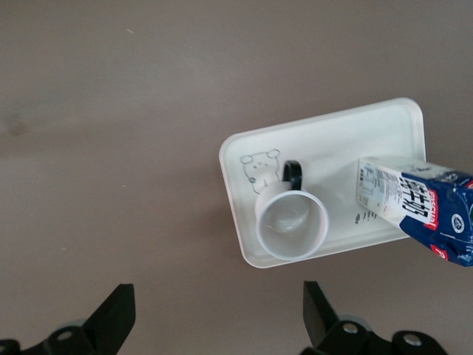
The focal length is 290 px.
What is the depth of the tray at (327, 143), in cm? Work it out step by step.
True size ≈ 22.0 cm
Edges: (316, 117), (346, 250)
Apparent size = √((346 - 316)² + (250 - 117)²) = 136 px
Distance = focal length × true size / apparent size = 290 × 22.0 / 136 = 46.9 cm
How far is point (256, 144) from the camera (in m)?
0.428
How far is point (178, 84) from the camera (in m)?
0.409
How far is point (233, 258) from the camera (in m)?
0.468
